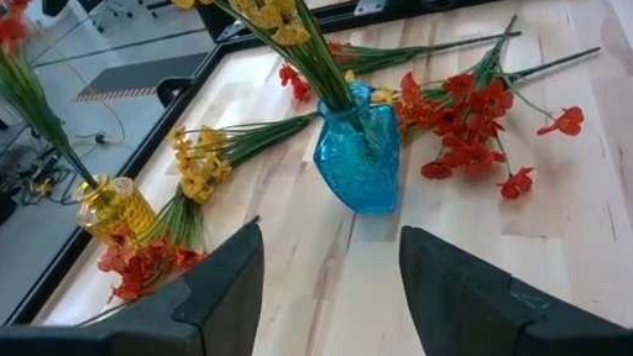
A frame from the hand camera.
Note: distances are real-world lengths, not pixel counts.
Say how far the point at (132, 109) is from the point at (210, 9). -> 161.9cm
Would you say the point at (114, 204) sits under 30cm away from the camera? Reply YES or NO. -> NO
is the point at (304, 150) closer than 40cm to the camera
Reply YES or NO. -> NO
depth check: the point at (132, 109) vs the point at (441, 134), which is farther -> the point at (132, 109)
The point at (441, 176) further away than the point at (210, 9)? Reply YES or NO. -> NO
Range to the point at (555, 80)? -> 45.2cm
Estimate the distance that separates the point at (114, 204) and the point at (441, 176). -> 35.2cm
